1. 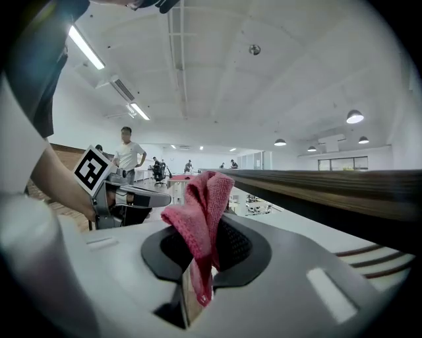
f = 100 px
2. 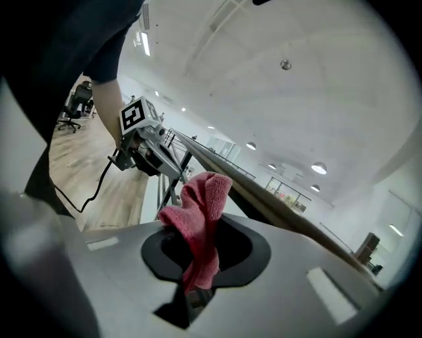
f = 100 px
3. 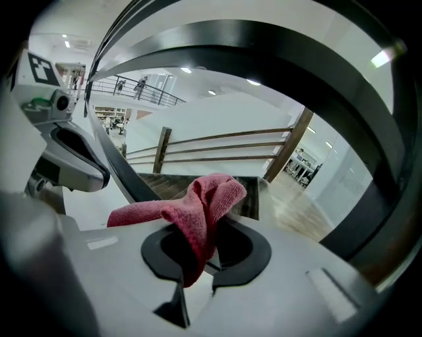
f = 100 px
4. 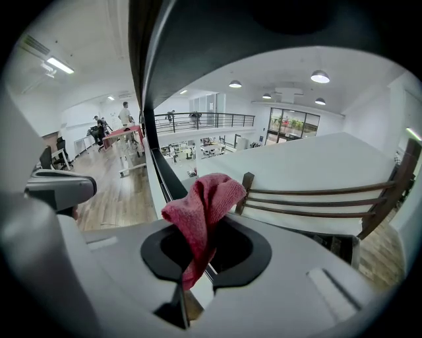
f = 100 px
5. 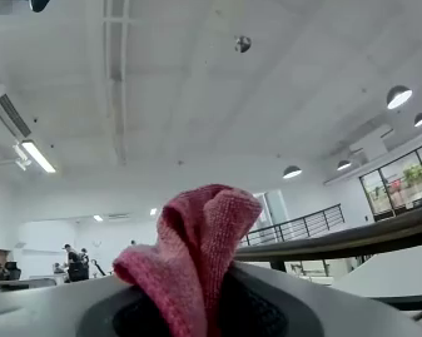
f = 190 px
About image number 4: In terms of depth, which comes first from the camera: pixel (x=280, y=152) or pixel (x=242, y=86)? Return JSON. {"result": "pixel (x=280, y=152)"}
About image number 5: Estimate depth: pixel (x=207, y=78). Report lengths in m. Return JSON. {"result_m": 2.91}
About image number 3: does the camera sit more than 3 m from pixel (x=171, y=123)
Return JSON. {"result": false}
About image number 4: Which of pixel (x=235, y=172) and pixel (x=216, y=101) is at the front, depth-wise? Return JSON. {"result": "pixel (x=235, y=172)"}
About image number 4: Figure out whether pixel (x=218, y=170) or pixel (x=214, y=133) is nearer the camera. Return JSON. {"result": "pixel (x=218, y=170)"}
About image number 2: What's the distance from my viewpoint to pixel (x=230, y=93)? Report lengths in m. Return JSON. {"result_m": 3.42}
